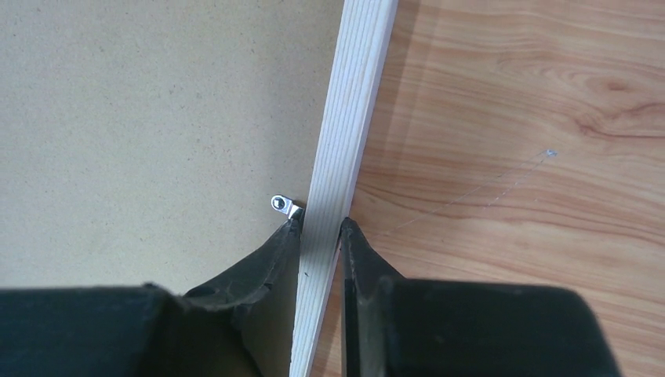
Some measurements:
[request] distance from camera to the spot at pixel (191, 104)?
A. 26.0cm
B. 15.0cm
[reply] B.
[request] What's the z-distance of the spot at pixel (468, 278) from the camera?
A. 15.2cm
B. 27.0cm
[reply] A.
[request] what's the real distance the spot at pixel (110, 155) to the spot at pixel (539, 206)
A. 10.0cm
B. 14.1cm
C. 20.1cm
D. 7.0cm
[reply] C.
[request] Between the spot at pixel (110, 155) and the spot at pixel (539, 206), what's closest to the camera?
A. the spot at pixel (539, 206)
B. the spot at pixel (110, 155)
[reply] A.
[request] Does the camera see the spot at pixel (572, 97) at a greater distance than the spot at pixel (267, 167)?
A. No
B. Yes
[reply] A.
